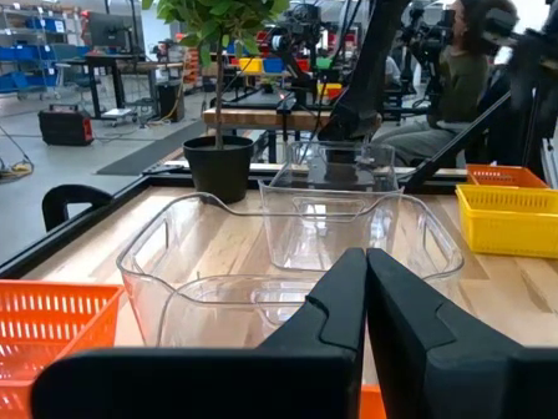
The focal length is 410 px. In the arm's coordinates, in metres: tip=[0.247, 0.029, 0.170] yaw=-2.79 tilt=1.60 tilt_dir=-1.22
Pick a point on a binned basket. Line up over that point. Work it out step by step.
Binned basket: pixel (20, 332)
Where the gripper would land: below the picture
Error right in the picture ~ -0.288 m
Error up in the picture ~ 0.204 m
Picture right, in the arm's axes = (cos(yaw), sin(yaw)) = (cos(-2.79), sin(-2.79)) = (-0.939, -0.344)
Picture up, in the arm's axes = (-sin(yaw), cos(yaw)) = (0.344, -0.939)
Move = error right * picture right + error up * picture up = -0.288 * (-0.939, -0.344) + 0.204 * (0.344, -0.939) = (0.341, -0.092) m
New position = tip + move = (0.247, 0.029) + (0.341, -0.092) = (0.588, -0.063) m
Length of the move = sqrt(0.341**2 + (-0.092)**2) = 0.353 m
Lined up before the move (within 0.02 m)? 0.353 >= 0.02, so no
